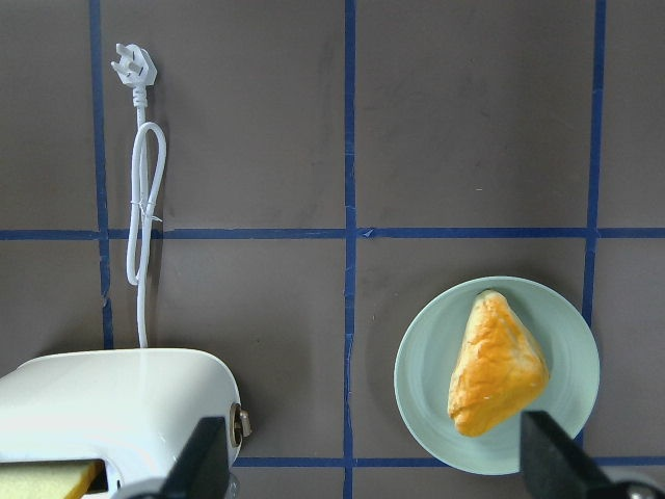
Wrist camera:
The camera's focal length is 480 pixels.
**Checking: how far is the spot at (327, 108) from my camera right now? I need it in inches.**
Somewhere near 18.3 in.

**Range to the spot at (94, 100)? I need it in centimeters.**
The spot at (94, 100) sits about 46.5 cm away.

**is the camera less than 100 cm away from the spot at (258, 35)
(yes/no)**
yes

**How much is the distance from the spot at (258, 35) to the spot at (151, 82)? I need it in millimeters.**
112 mm or so.

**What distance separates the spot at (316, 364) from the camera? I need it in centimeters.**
Close to 49.1 cm.

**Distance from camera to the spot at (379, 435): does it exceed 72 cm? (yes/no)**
no

